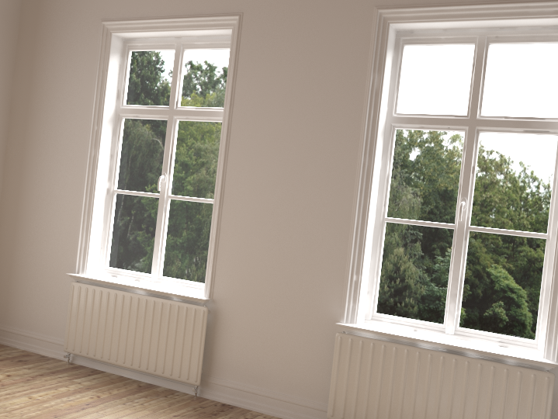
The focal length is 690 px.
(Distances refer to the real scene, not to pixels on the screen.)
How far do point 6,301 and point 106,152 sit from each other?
1.49 metres

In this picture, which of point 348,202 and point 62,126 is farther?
point 62,126

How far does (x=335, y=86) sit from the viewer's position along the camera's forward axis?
434 centimetres

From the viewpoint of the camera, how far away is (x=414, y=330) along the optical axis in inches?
166

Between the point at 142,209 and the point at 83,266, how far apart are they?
63cm

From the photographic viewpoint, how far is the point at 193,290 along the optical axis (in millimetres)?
4920

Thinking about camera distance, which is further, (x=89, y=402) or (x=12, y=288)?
(x=12, y=288)

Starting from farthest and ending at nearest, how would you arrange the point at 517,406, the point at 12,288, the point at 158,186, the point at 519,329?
1. the point at 12,288
2. the point at 158,186
3. the point at 519,329
4. the point at 517,406

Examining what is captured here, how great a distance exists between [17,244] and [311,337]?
2.63 metres

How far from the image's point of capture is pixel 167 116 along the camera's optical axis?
510 cm

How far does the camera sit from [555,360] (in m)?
3.72

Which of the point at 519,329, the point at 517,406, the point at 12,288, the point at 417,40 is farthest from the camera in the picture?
the point at 12,288

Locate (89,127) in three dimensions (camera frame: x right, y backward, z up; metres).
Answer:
(-1.44, -5.19, 0.62)

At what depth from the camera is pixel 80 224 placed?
17.0 feet

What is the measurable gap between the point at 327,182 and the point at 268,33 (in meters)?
1.09

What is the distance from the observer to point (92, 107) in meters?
5.17

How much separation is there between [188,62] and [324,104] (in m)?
1.26

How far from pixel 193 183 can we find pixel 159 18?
1219 mm

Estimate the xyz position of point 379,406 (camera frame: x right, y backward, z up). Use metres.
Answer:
(0.58, -4.04, -1.15)

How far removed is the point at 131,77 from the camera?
5304 mm

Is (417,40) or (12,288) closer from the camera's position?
(417,40)

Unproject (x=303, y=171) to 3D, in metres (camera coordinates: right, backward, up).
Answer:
(0.15, -4.41, 0.24)

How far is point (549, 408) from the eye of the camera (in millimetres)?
3654
